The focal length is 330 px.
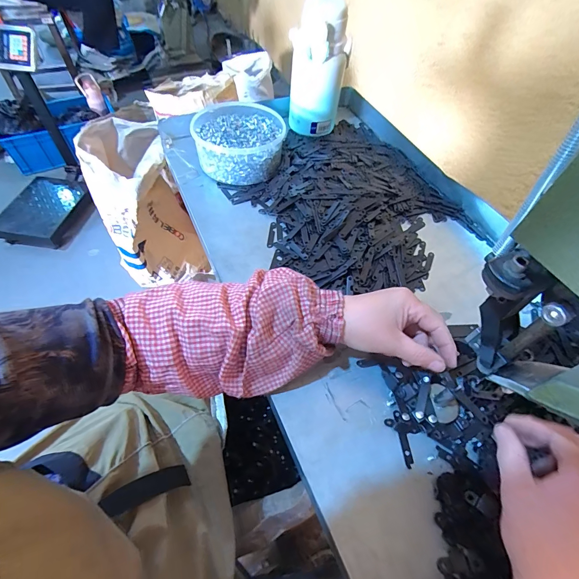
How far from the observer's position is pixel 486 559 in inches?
10.49

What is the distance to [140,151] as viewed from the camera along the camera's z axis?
47.96 inches

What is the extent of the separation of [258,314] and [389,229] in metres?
0.256

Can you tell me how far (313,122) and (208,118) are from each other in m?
0.194

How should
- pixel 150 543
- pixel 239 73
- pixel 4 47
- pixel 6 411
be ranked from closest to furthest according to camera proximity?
pixel 6 411
pixel 150 543
pixel 4 47
pixel 239 73

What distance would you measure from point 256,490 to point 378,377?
1.332 feet

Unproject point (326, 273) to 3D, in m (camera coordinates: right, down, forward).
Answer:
(0.048, -0.021, 0.423)

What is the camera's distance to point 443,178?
56.1 cm

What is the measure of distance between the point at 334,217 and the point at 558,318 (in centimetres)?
32.7

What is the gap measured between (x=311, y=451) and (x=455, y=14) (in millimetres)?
1740

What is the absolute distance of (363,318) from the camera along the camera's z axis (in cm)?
31.5

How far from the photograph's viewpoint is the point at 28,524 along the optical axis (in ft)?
0.682

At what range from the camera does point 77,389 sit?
0.263 metres

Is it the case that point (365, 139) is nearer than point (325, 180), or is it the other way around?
point (325, 180)

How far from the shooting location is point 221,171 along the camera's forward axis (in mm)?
529

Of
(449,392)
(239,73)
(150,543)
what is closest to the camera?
(449,392)

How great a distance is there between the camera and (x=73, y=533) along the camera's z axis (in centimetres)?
23.5

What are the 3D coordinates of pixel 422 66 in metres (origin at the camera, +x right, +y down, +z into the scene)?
(0.554, -0.927, 1.382)

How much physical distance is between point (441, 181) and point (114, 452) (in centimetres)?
64.5

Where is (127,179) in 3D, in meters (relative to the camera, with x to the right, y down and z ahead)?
(-0.490, -0.331, 0.989)

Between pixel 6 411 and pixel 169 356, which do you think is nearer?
pixel 6 411

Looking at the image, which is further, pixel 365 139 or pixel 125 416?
pixel 365 139

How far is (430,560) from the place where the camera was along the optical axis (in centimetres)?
27.5
